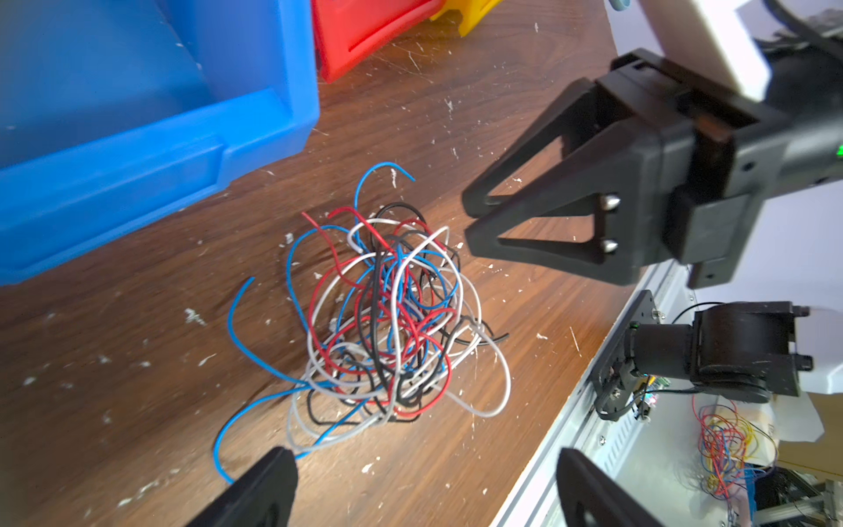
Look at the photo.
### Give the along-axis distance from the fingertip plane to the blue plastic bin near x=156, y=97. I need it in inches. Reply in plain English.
Ignoring sideways offset, the blue plastic bin near x=156, y=97 is ahead of the fingertips along the gripper's axis by 3.9 in.

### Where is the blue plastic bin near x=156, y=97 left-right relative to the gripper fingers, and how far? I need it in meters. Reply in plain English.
The side-to-side move that centers the gripper on the blue plastic bin near x=156, y=97 is 0.124 m left.

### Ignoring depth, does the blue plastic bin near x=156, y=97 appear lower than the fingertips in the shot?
No.

